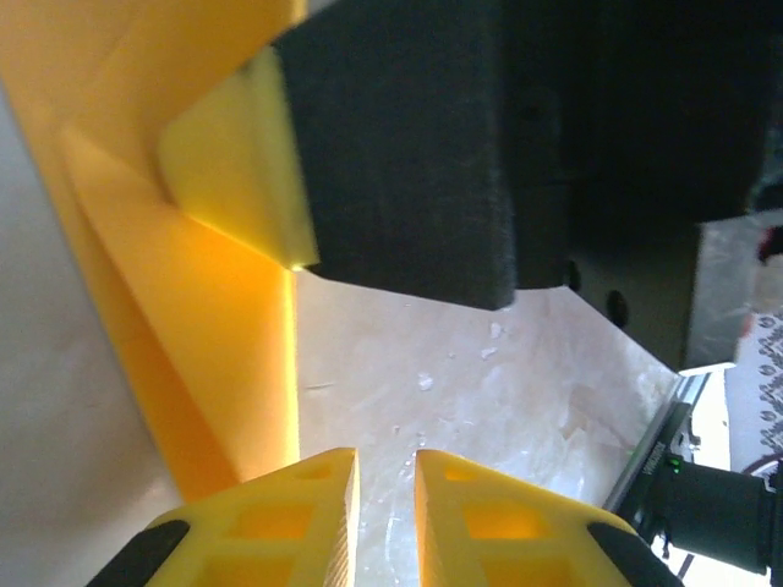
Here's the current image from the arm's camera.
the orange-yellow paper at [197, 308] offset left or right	4 centimeters to the left
